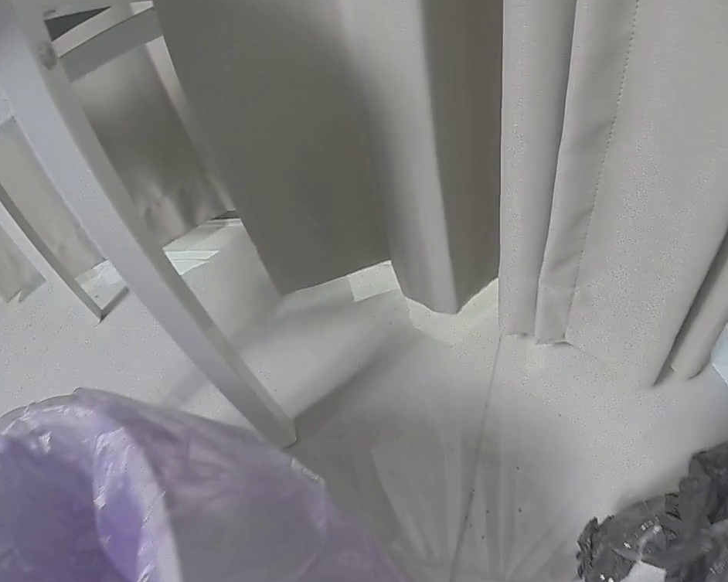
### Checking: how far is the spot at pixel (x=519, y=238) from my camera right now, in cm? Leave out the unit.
31.6

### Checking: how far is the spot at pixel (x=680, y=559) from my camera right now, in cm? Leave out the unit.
13.2

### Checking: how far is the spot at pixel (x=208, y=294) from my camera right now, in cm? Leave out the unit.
63.9

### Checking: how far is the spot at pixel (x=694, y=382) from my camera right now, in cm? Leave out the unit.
32.3

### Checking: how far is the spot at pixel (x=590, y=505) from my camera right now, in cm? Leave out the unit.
27.5

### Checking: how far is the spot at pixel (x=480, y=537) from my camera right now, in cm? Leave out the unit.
28.8

